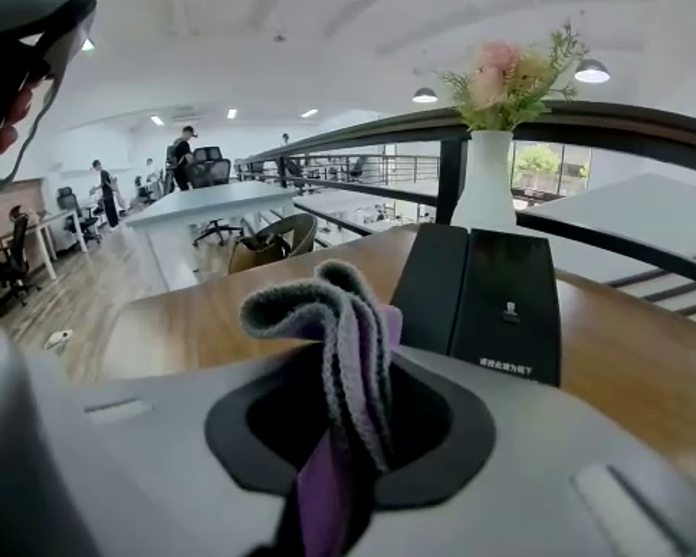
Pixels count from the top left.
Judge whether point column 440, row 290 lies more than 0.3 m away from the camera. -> No.
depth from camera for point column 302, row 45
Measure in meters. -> Around 3.063 m.
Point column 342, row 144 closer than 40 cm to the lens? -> No.
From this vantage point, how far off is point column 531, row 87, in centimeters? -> Around 14.0 cm.
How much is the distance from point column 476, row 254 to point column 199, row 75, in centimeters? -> Around 594.8 cm.
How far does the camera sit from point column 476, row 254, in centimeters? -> Around 17.2 cm.
